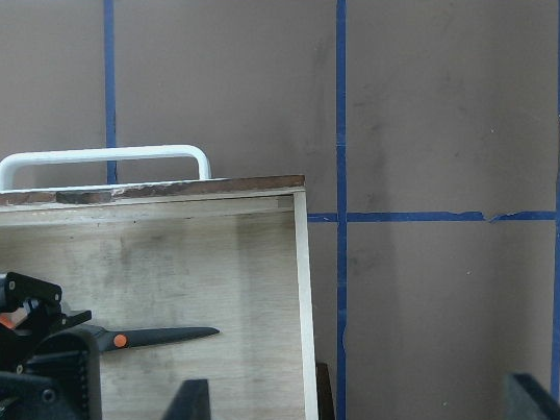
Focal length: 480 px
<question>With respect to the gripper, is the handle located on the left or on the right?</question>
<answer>Left.</answer>
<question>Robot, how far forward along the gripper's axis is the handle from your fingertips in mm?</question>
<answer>217 mm.</answer>
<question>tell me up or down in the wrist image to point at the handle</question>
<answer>Up.</answer>
